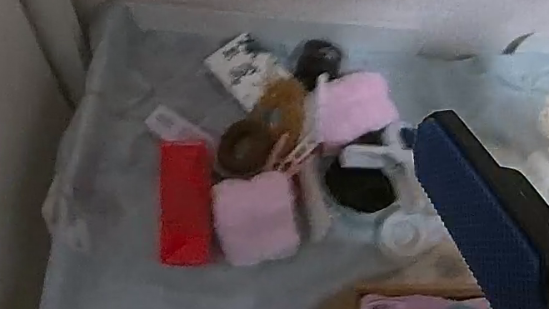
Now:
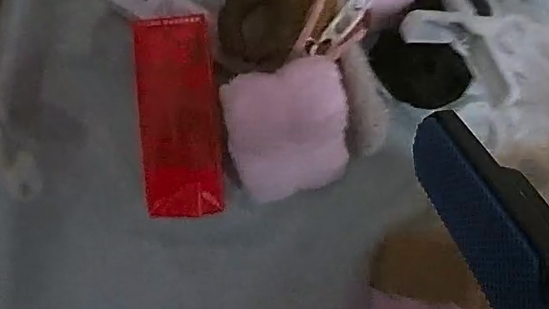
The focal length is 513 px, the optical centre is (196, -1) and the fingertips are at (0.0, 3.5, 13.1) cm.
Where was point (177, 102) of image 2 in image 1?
[185, 195]
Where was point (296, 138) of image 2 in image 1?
[262, 225]
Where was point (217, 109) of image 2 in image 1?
[209, 202]
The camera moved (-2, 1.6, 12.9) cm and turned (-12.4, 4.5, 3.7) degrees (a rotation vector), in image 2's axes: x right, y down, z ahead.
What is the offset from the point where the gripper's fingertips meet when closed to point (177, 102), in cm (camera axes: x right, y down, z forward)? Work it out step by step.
Same point in image 1: (185, 195)
Lens distortion: too large to triangulate
Depth ≈ 22.0 cm
Right of the camera = (x - centre x) × depth / focal length = (177 - 196) × 22.0 / 513 = -0.8 cm
Down from the camera = (y - centre y) × depth / focal length = (102 - (-1)) × 22.0 / 513 = 4.4 cm
Offset = (right, down, depth) - fingertips = (-0.8, 4.4, 22.0) - (0.0, 3.5, 13.1) = (-0.8, 0.9, 8.9) cm
Would the fingertips close on that exact spot? no
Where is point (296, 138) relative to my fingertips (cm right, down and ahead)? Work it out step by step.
Same point in image 1: (262, 225)
Lens distortion: too large to triangulate
Depth ≈ 22.4 cm
Right of the camera ≈ 4.5 cm
Down from the camera ≈ 6.3 cm
Offset = (right, down, depth) - fingertips = (4.5, 6.3, 22.4) - (0.0, 3.5, 13.1) = (4.5, 2.8, 9.3) cm
Would the fingertips close on that exact spot? no
